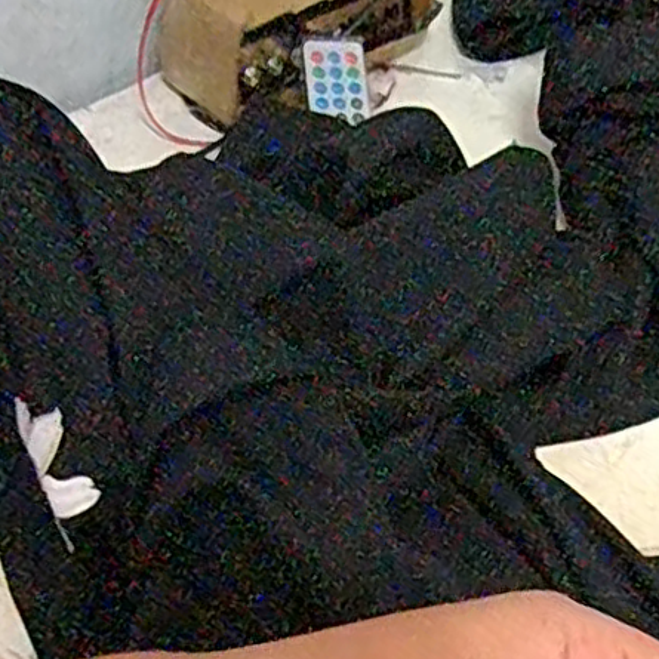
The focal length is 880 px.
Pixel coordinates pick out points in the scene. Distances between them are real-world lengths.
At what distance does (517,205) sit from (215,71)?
205mm

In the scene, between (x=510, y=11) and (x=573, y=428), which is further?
(x=510, y=11)

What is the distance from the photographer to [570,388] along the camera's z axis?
0.432 metres

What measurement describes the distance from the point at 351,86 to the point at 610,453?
271 millimetres

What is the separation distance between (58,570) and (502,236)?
10.09 inches

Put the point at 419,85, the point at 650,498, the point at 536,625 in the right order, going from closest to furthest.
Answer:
the point at 536,625 < the point at 650,498 < the point at 419,85

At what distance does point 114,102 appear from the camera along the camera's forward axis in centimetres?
55.8

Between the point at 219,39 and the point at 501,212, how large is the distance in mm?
199

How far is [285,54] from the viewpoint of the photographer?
1.829 ft

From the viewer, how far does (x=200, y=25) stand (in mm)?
523

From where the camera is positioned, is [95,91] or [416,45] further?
[416,45]

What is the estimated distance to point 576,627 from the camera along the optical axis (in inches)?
7.59

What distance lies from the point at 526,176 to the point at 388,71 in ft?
0.666

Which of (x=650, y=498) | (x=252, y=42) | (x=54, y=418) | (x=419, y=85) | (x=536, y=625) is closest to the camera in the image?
(x=536, y=625)

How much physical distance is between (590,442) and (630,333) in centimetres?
6.2

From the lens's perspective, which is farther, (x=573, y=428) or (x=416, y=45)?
(x=416, y=45)

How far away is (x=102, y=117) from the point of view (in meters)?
0.553

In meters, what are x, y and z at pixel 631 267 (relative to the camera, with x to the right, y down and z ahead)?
(0.157, -0.032, 0.459)

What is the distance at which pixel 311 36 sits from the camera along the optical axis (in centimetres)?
55.6

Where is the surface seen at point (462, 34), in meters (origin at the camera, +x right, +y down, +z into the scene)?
(0.096, -0.211, 0.640)

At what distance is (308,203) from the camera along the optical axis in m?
0.406

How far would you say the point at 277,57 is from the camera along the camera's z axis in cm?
55.5

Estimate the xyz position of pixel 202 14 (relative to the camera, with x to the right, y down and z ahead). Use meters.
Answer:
(-0.074, -0.182, 0.519)
